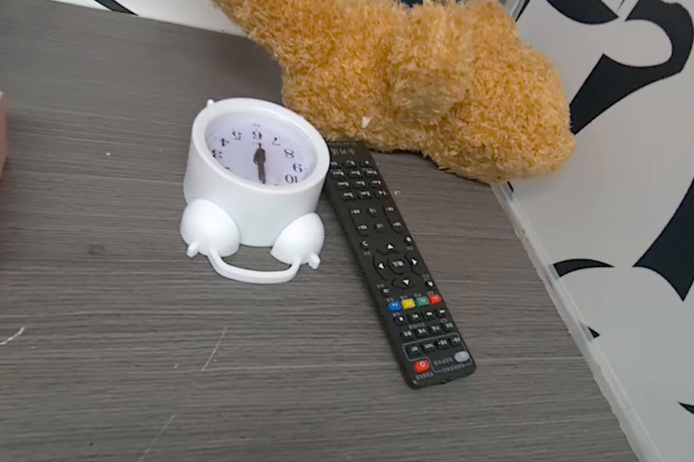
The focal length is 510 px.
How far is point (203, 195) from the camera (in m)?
0.303
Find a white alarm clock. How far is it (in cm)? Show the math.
Pixel: (258, 154)
Edge pixels: (183, 185), (318, 196)
Apparent size = √((318 − 183)² + (196 − 185)²) = 135 px
Real size ≈ 8.2 cm
Depth = focal length × real size / apparent size = 510 × 8.2 / 135 = 31.0 cm
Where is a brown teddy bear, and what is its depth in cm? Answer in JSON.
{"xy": [426, 78], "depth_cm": 33.3}
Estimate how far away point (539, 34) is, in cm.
48.1
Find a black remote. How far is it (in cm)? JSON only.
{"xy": [432, 354], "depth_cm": 29.1}
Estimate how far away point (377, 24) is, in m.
0.347
